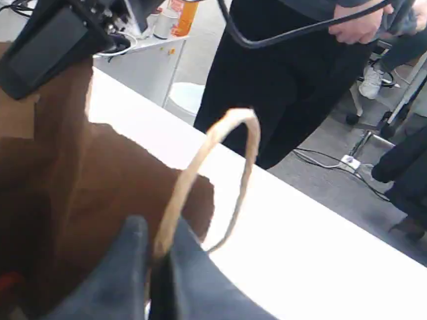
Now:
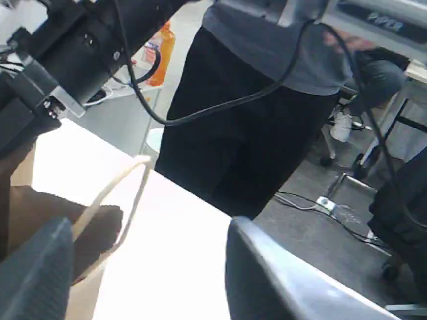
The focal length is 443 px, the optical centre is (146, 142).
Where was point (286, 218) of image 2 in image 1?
[309, 176]
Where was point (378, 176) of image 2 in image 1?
[405, 134]
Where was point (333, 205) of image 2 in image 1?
[358, 163]
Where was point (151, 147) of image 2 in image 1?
[174, 101]
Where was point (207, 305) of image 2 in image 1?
[249, 263]
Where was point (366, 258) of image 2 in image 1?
[391, 219]
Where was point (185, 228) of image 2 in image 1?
[223, 183]
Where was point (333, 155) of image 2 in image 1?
[359, 113]
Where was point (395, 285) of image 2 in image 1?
[418, 245]
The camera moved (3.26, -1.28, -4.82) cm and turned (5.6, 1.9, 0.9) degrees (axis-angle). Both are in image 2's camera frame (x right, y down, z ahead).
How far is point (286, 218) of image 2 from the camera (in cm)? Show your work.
Same point in image 1: (309, 176)
Lens distortion: small
With the camera's turn undone = (309, 176) rotated by (-5.6, -1.9, -0.9) degrees = (295, 217)
Disparity in x = 295 − 286 = 9 px, too small to triangulate
Depth ≈ 240.8 cm
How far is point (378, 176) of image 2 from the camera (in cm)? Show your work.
Same point in image 1: (405, 134)
Lens distortion: small
With the camera's turn undone = (405, 134) rotated by (-5.6, -1.9, -0.9) degrees = (386, 173)
Disparity in x = 386 − 378 = 8 px, too small to triangulate
Depth ≈ 323.3 cm
